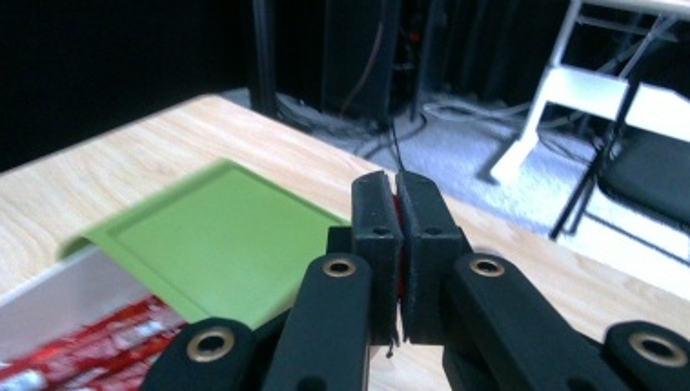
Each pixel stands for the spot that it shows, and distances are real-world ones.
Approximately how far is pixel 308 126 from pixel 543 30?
1177 mm

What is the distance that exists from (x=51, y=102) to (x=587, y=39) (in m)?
1.984

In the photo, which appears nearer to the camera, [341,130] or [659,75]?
[659,75]

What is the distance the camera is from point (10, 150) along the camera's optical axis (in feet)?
3.403

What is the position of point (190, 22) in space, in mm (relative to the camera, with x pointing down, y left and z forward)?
(-593, 529, 1346)

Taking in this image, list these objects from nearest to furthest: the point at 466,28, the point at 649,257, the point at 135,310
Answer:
the point at 135,310 → the point at 649,257 → the point at 466,28

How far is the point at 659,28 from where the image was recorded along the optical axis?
1.477m

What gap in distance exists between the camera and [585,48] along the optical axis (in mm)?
1689

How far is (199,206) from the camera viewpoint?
294mm

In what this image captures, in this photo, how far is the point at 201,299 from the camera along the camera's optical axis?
22.9 cm

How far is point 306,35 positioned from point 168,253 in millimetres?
1423

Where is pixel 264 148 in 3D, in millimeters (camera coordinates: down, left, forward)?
(-71, 120, 596)

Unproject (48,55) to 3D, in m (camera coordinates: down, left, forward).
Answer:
(-0.365, 0.771, 1.026)

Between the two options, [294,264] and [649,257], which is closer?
[294,264]

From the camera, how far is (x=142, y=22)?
3.958ft

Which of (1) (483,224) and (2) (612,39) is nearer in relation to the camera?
(1) (483,224)

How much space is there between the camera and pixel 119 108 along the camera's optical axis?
4.083 ft

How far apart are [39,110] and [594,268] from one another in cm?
129.8

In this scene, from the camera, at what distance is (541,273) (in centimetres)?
42.7

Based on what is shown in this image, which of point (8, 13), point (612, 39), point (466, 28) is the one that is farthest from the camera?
point (466, 28)

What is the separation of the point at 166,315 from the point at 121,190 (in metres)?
0.271

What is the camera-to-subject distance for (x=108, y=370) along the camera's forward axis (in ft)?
0.819

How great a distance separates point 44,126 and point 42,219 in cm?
82.4
